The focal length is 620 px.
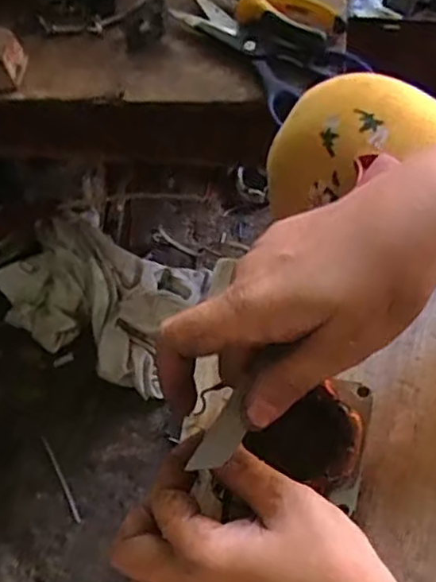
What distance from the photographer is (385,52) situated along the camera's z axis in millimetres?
940

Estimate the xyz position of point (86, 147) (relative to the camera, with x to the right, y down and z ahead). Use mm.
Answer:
(-137, -144, 718)

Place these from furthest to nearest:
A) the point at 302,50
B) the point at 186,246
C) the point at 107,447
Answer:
the point at 186,246, the point at 107,447, the point at 302,50

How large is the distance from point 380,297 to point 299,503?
0.096 meters

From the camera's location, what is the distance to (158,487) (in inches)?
11.04

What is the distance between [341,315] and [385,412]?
127 mm

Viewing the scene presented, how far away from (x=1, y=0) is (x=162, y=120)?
210 millimetres

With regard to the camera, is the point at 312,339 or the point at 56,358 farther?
the point at 56,358

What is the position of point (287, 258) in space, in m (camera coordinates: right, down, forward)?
(0.028, -0.011, 0.252)

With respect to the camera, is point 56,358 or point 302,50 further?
point 56,358

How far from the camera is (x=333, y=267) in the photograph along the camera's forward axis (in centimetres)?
23.9

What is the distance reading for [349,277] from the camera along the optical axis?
237mm

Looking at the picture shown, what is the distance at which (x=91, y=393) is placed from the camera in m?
0.845

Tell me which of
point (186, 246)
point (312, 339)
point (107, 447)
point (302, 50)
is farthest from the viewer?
point (186, 246)

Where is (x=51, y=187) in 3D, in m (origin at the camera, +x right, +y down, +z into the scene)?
(-0.241, -0.142, 0.986)

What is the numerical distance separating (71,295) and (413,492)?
0.637 meters

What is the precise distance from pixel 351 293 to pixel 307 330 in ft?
0.073

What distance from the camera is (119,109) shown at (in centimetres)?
63.9

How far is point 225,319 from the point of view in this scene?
25.2 centimetres

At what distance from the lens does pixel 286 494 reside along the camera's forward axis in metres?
0.260

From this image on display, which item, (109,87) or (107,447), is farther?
(107,447)

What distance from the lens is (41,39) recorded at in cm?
67.2

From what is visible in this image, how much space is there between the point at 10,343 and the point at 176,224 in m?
0.295
